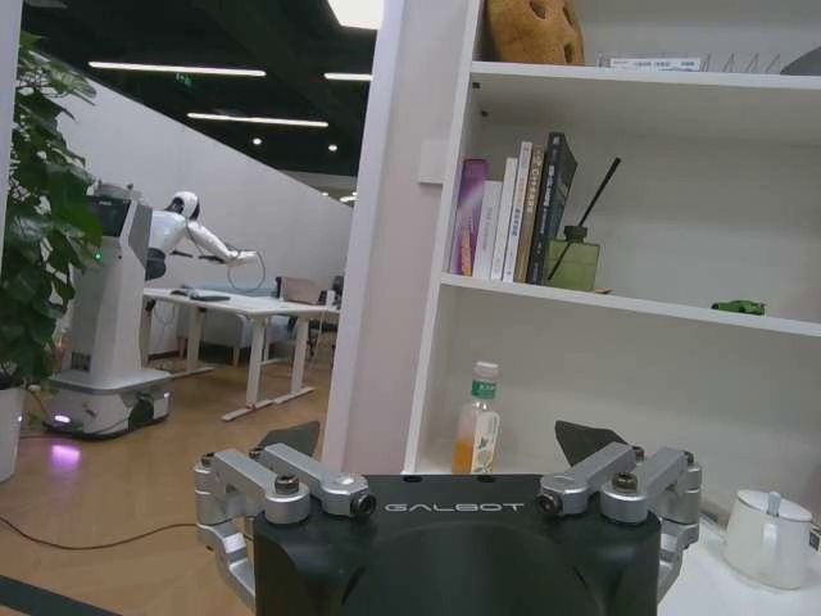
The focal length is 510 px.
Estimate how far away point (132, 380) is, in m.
2.764
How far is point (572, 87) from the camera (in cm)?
81.5
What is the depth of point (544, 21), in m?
0.795
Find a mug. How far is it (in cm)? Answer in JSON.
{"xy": [765, 539], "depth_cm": 64.7}
